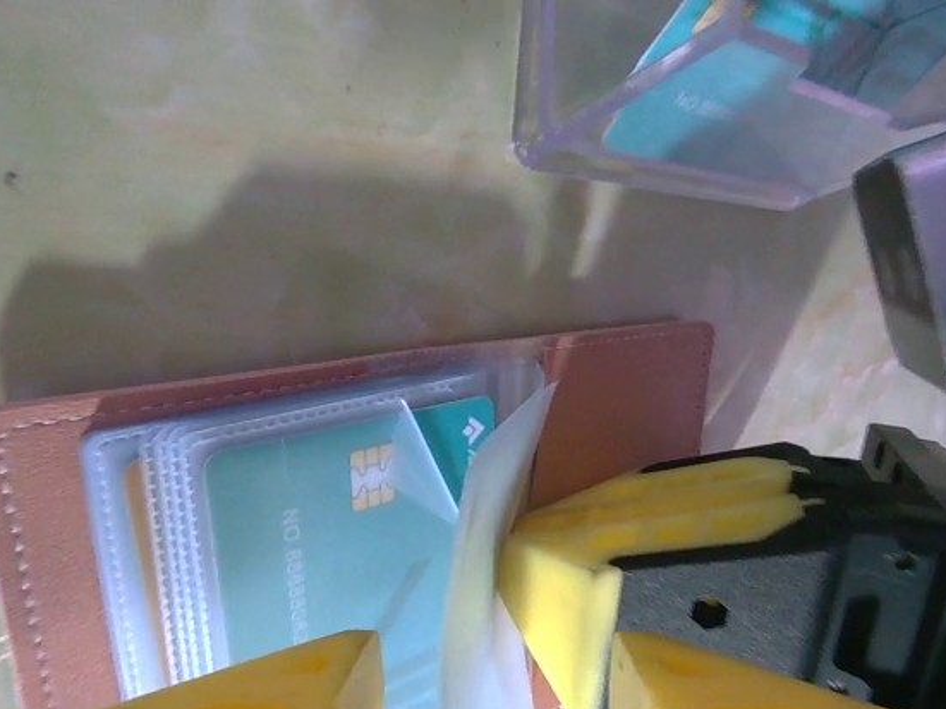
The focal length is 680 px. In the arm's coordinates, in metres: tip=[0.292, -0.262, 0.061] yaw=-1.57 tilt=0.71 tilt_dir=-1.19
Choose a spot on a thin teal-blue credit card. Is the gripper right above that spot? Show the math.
Thin teal-blue credit card: pixel (299, 567)
Where the gripper would land: (381, 539)
Offset right in the picture ≈ -0.015 m
Offset up in the picture ≈ -0.001 m
Picture right, in the arm's axes = (cos(yaw), sin(yaw)) = (cos(-1.57), sin(-1.57)) = (0.001, -1.000)
Picture up, in the arm's axes = (-sin(yaw), cos(yaw)) = (1.000, 0.001)
Move = offset right × picture right + offset up × picture up = -0.015 × (0.001, -1.000) + (-0.001) × (1.000, 0.001) = (-0.001, 0.015) m
Target = tip + move = (0.292, -0.262) + (-0.001, 0.015) = (0.291, -0.247) m
Length of the move = √((-0.001)² + 0.015²) = 0.015 m
Lined up (within 0.02 m)? 0.015 < 0.02, so yes
